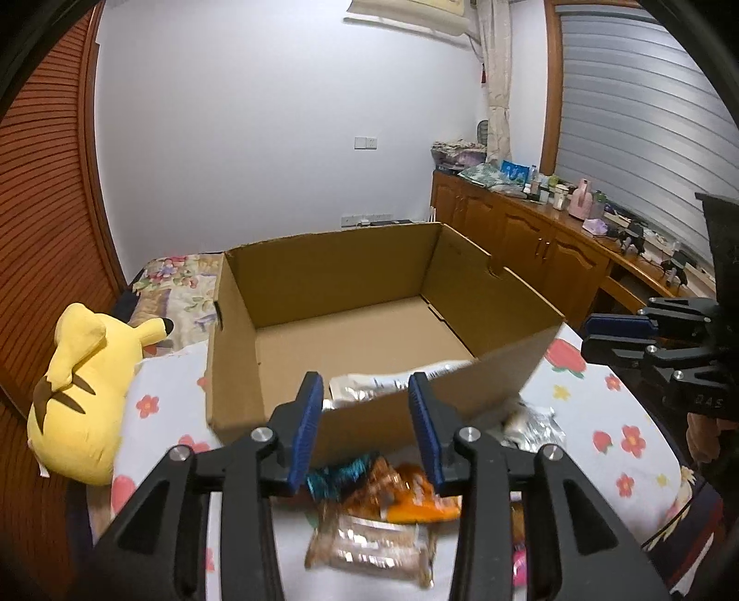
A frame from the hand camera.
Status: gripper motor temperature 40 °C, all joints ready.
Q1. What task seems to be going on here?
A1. Packets on the table seem to be getting packed into the box.

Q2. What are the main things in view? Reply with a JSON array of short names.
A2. ["cardboard box", "shiny packets", "yellow plush toy", "table with a flower and strawberry print", "wooden cabinet", "window blind", "curtain", "gripper"]

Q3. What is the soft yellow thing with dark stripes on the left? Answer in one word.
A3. Plush

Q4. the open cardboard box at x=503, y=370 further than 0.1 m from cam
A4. yes

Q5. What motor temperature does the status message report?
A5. The gripper motor temperature is reported as 40 °C.

